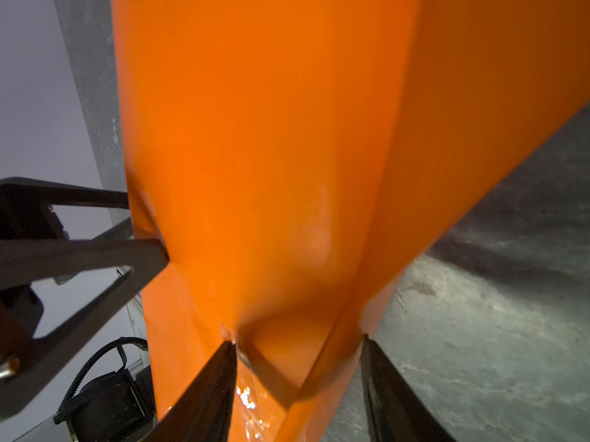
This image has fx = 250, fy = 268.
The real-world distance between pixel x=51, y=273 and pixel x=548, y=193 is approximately 7.5 inches.
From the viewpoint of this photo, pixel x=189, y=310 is 5.1 inches away.
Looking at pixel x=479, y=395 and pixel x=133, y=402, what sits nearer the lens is pixel x=479, y=395.
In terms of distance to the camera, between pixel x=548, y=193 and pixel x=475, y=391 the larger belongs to pixel x=475, y=391.
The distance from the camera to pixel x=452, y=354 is 4.8 inches.
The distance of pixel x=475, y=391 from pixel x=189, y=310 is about 5.7 inches.
